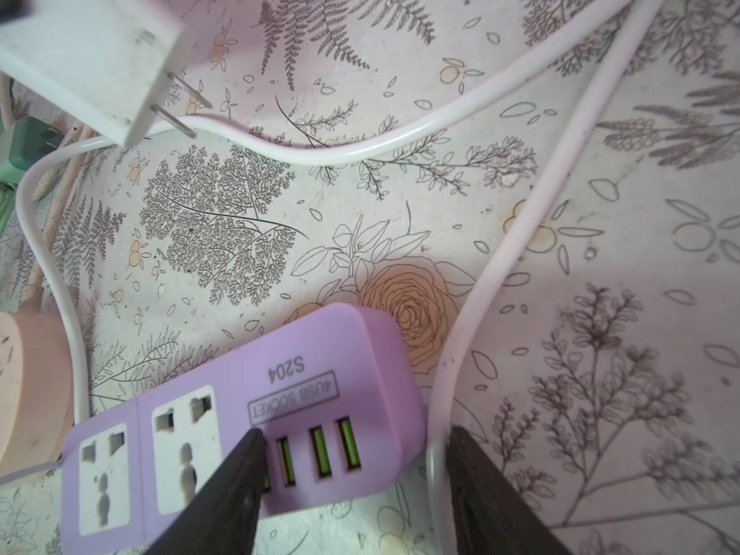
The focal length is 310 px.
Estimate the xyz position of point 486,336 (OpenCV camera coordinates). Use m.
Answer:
(0.038, 0.018, 0.105)

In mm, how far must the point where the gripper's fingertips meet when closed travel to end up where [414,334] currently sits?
40

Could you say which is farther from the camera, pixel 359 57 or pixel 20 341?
pixel 20 341

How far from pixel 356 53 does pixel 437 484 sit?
0.17m

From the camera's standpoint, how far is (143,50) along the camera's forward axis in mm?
85

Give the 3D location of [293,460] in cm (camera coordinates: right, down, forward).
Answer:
(-2.2, 5.0, 9.2)

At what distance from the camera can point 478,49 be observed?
122mm

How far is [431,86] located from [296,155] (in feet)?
0.22

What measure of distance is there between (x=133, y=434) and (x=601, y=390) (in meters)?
0.16

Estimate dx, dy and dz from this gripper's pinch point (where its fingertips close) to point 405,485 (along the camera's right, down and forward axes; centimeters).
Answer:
(1.6, 1.7, 1.1)

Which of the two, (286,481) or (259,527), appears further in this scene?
(259,527)

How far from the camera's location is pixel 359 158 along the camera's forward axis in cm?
13.5

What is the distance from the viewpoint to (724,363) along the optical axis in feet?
0.27

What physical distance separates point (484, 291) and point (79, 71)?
0.14m

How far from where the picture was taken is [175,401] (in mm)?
112

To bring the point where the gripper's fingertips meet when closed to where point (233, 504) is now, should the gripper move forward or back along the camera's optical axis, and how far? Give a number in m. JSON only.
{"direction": "back", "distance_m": 0.024}

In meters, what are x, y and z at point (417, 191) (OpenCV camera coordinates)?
(0.018, -0.032, 0.123)

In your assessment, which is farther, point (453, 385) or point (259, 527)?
point (259, 527)

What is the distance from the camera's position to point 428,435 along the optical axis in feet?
0.33

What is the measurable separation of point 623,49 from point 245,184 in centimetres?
16.1

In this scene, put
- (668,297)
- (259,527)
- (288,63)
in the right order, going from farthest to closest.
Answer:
(288,63)
(259,527)
(668,297)

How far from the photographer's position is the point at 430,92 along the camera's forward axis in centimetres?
12.7

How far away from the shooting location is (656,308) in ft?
0.29

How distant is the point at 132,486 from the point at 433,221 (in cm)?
14.5

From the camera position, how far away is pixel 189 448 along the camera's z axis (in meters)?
0.11

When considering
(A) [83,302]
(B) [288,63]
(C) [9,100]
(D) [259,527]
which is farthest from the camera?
(C) [9,100]

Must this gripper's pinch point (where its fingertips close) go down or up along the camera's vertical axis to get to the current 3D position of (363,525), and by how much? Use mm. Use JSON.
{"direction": "down", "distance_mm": 32}
